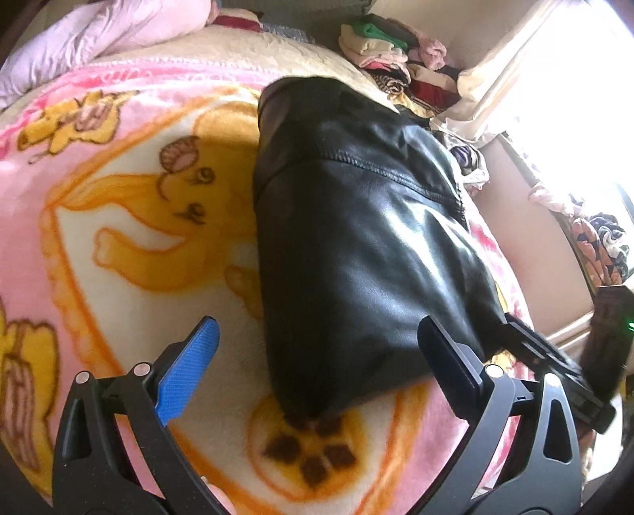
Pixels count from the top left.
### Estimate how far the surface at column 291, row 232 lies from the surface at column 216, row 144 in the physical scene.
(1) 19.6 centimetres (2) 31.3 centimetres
1

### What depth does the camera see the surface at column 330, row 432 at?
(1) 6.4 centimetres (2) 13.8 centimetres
2

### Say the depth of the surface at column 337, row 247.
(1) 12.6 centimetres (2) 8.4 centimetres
1

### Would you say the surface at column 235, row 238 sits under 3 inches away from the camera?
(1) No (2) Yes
1

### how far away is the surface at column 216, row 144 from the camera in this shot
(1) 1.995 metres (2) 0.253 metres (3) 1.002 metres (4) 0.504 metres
2

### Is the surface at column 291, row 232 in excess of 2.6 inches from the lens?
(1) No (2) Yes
2

